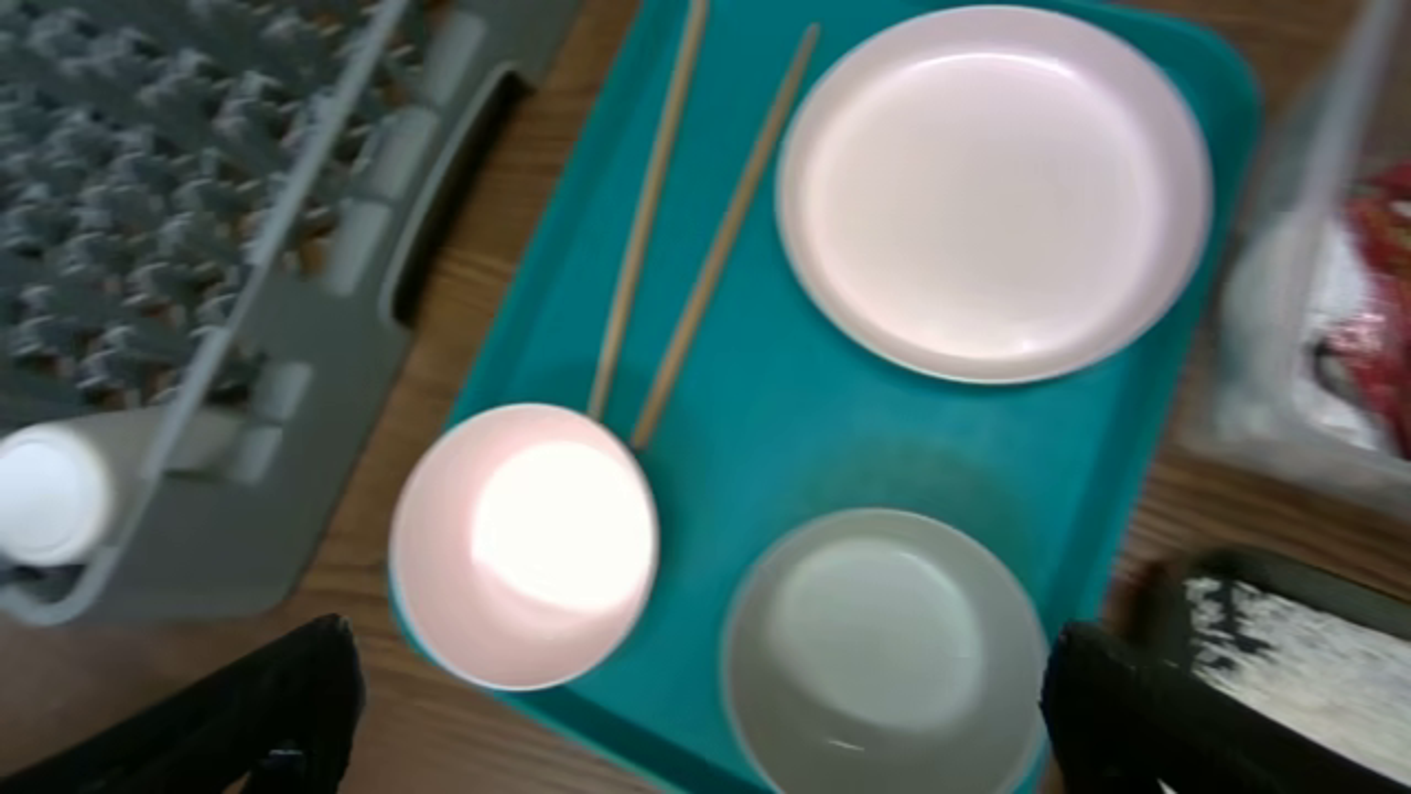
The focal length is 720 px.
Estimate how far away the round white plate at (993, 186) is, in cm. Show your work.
Real size ≈ 18.6 cm
Opposite edges: (777, 194), (1209, 194)
Apparent size = 1209 − 777 = 432 px
Depth = focal length × real size / apparent size = 720 × 18.6 / 432 = 31.0 cm
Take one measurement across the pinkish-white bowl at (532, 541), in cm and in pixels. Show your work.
Real size ≈ 11.8 cm
Opposite edges: (523, 404), (523, 689)
Apparent size = 689 − 404 = 285 px
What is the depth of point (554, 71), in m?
0.405
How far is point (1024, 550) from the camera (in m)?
0.310
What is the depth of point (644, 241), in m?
0.367
